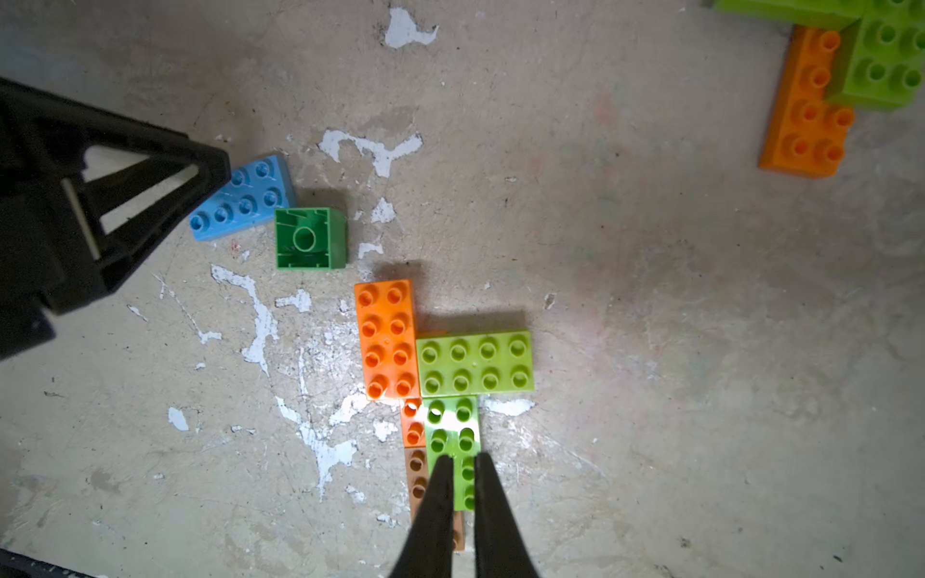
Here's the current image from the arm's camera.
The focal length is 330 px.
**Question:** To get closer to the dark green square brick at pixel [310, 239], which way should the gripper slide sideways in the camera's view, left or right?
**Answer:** Left.

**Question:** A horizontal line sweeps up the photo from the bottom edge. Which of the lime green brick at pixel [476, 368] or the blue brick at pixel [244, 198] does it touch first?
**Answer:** The lime green brick.

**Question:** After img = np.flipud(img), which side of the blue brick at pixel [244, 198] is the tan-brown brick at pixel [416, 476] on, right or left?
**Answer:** Right.

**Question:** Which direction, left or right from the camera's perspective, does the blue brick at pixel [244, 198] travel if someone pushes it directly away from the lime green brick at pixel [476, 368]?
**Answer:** Left.

